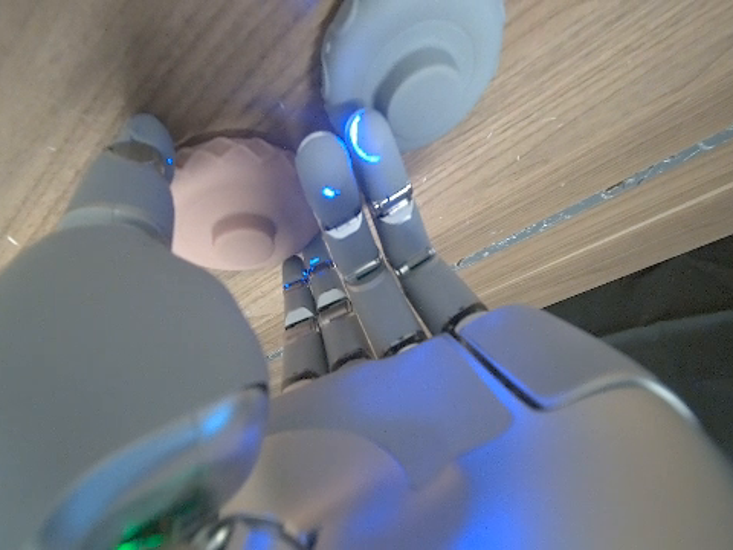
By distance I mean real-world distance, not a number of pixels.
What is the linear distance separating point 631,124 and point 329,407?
215 mm

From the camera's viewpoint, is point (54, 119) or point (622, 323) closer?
point (54, 119)

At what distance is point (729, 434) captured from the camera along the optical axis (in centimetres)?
36.9

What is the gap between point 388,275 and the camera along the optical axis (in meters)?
0.117

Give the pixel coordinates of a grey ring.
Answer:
(414, 61)

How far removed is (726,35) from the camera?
0.160 metres

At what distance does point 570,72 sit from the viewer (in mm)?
151

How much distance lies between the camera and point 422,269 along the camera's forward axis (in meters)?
0.116

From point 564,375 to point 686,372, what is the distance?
0.464 m

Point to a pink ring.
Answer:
(235, 222)

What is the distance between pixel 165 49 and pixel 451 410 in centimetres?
11.9

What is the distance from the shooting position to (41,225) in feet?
0.446

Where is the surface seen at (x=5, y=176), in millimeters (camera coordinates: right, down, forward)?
(-130, -33, 114)

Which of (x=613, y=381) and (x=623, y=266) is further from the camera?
(x=623, y=266)

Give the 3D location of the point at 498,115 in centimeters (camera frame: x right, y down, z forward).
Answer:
(5.8, -6.6, 16.0)

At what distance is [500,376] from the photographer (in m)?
0.071

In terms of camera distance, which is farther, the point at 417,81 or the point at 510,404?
the point at 417,81

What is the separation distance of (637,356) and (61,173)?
540mm

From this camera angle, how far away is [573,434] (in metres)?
0.059
